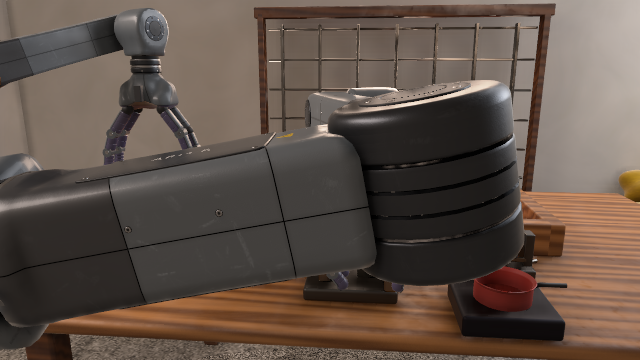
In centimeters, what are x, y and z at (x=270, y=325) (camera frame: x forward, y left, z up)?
(99.3, 10.5, -30.9)

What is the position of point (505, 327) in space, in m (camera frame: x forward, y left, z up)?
(0.933, -0.370, -0.294)

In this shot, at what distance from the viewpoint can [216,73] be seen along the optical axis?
245.4cm

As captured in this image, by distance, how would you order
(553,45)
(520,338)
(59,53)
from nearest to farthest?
(59,53)
(520,338)
(553,45)

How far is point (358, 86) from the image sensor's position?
7.308 ft

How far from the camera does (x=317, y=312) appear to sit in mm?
1045

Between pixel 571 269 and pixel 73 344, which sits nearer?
pixel 571 269

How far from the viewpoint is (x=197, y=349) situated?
226.2 cm

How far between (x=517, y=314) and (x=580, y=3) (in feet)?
6.175

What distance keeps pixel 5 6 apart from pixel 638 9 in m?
3.171

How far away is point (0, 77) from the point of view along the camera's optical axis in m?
0.756

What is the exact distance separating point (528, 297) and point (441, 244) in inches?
32.79

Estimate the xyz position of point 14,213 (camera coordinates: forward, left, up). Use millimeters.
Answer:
(257, 168, -18)

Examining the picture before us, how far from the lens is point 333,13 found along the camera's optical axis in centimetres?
215.8

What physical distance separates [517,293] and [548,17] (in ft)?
5.269

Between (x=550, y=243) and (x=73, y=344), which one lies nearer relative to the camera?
(x=550, y=243)

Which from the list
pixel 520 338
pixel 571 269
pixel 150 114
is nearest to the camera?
pixel 520 338

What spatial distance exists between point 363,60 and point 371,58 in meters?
0.165

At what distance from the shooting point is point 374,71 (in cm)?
237.7

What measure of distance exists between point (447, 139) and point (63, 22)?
9.084ft

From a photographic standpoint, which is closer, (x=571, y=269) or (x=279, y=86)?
(x=571, y=269)

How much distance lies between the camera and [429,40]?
2317mm

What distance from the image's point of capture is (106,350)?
2254 millimetres
